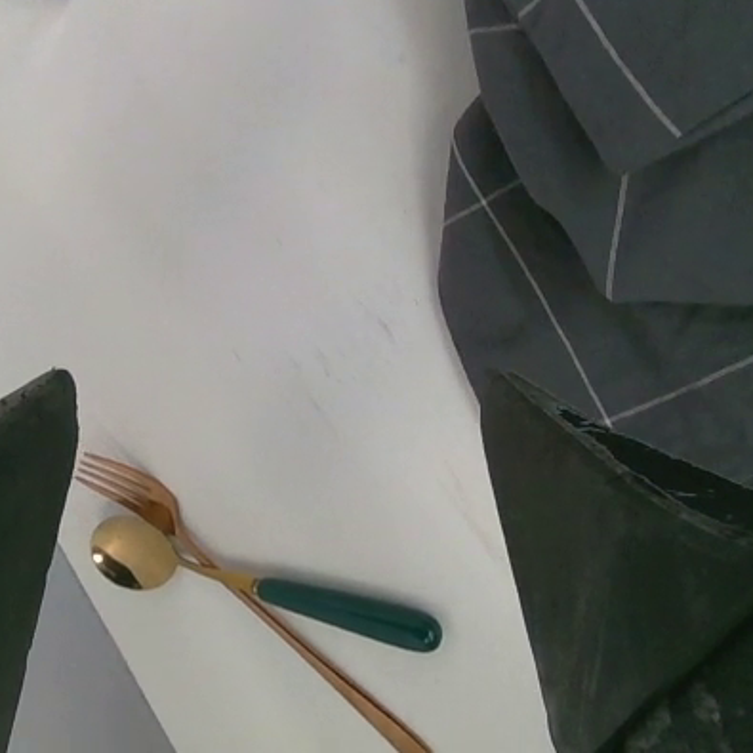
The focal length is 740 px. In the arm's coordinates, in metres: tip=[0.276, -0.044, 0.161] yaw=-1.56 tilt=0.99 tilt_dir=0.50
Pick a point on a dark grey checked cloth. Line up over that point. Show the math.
Dark grey checked cloth: pixel (670, 227)
Where the gripper would land: (509, 334)
Error right in the picture ≈ 0.056 m
Error up in the picture ≈ 0.035 m
Picture right, in the arm's axes = (cos(yaw), sin(yaw)) = (cos(-1.56), sin(-1.56)) = (0.011, -1.000)
Picture up, in the arm's axes = (-sin(yaw), cos(yaw)) = (1.000, 0.011)
Move = error right × picture right + error up × picture up = 0.056 × (0.011, -1.000) + 0.035 × (1.000, 0.011) = (0.036, -0.056) m
New position = tip + move = (0.276, -0.044) + (0.036, -0.056) = (0.312, -0.100) m
Length of the move = √(0.036² + (-0.056)²) = 0.067 m
Already lined up (within 0.02 m)? 0.067 ≥ 0.02, so no
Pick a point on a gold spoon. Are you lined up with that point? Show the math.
Gold spoon: pixel (136, 557)
Where the gripper would land: (509, 334)
Error right in the picture ≈ -0.179 m
Error up in the picture ≈ -0.116 m
Picture right, in the arm's axes = (cos(yaw), sin(yaw)) = (cos(-1.56), sin(-1.56)) = (0.011, -1.000)
Picture up, in the arm's axes = (-sin(yaw), cos(yaw)) = (1.000, 0.011)
Move = error right × picture right + error up × picture up = -0.179 × (0.011, -1.000) + (-0.116) × (1.000, 0.011) = (-0.118, 0.178) m
New position = tip + move = (0.276, -0.044) + (-0.118, 0.178) = (0.158, 0.134) m
Length of the move = √((-0.118)² + 0.178²) = 0.214 m
Lined up (within 0.02 m)? 0.214 ≥ 0.02, so no
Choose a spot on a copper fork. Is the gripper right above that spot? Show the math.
Copper fork: pixel (136, 490)
Where the gripper would land: (509, 334)
Error right in the picture ≈ -0.196 m
Error up in the picture ≈ -0.090 m
Picture right, in the arm's axes = (cos(yaw), sin(yaw)) = (cos(-1.56), sin(-1.56)) = (0.011, -1.000)
Picture up, in the arm's axes = (-sin(yaw), cos(yaw)) = (1.000, 0.011)
Move = error right × picture right + error up × picture up = -0.196 × (0.011, -1.000) + (-0.090) × (1.000, 0.011) = (-0.092, 0.195) m
New position = tip + move = (0.276, -0.044) + (-0.092, 0.195) = (0.184, 0.151) m
Length of the move = √((-0.092)² + 0.195²) = 0.216 m
Lined up (within 0.02 m)? 0.216 ≥ 0.02, so no
